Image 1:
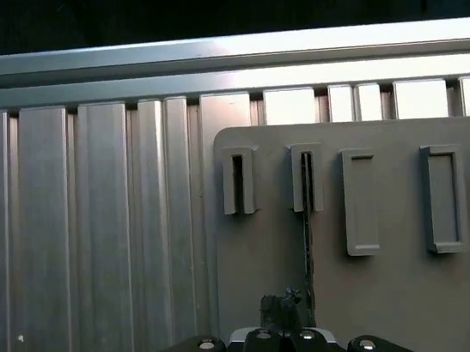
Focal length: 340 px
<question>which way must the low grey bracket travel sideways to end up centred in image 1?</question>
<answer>left</answer>
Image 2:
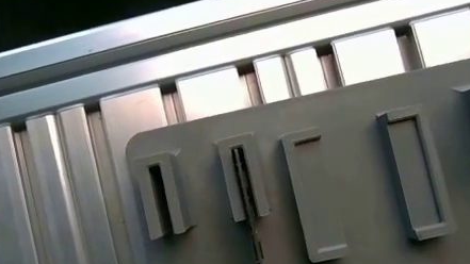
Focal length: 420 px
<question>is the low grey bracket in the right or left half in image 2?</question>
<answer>right</answer>
